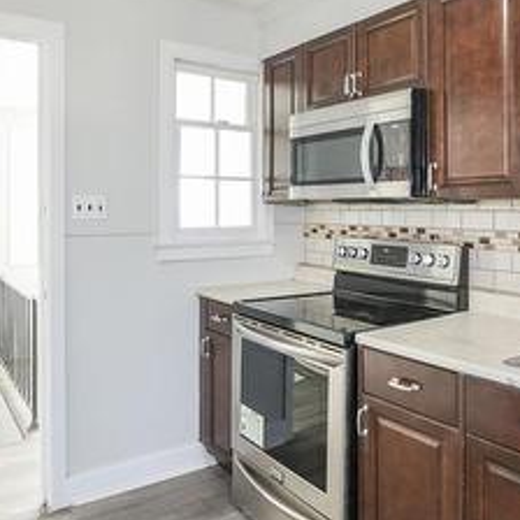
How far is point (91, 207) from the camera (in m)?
2.602
